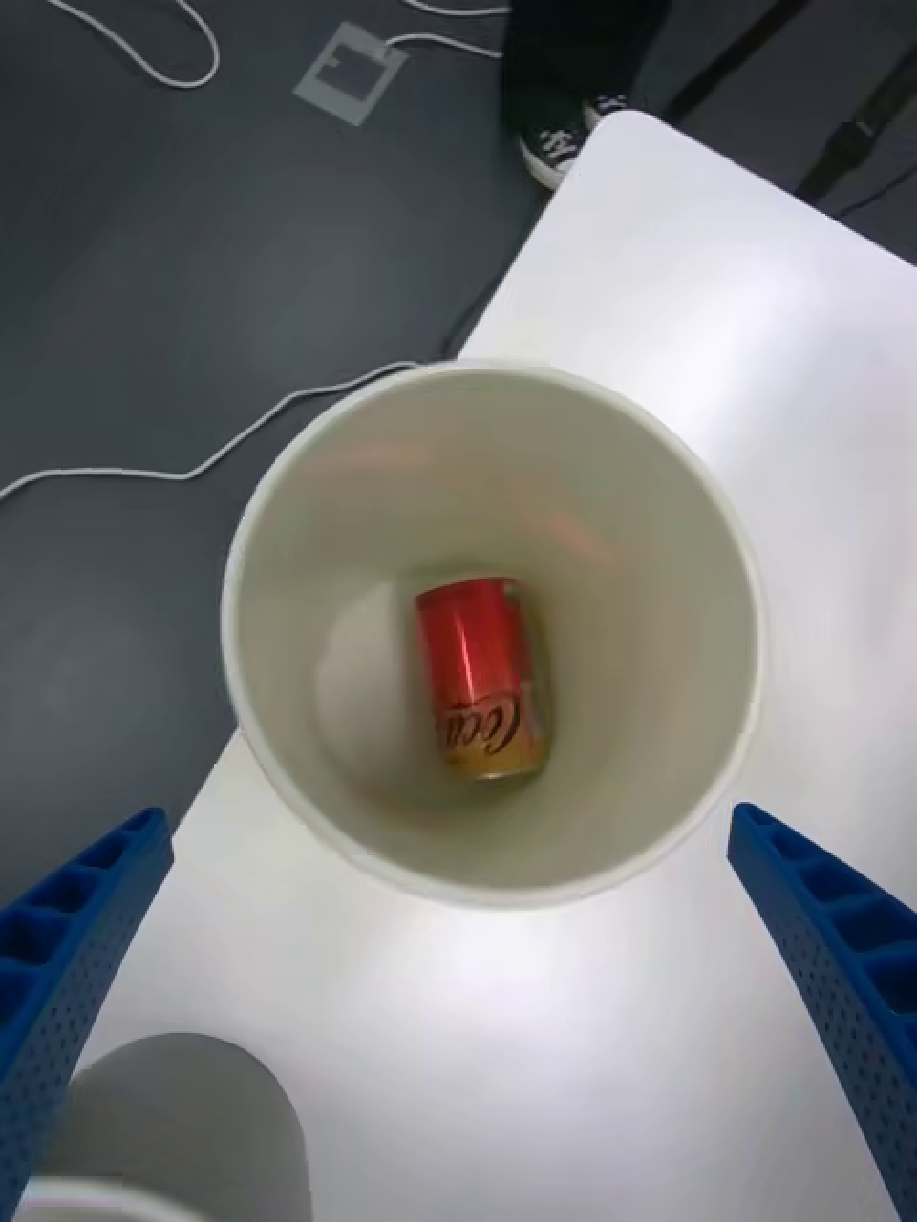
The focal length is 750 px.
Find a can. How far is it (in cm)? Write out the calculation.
Pixel: (480, 678)
Opposite edges: (463, 581), (499, 778)
Size in pixels = √((499 − 463)² + (778 − 581)²) = 200 px
True size ≈ 11.5 cm
Depth = focal length × true size / size in pixels = 750 × 11.5 / 200 = 43.1 cm
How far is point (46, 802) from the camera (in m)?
1.162
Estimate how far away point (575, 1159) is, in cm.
45.1
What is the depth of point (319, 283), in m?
1.412
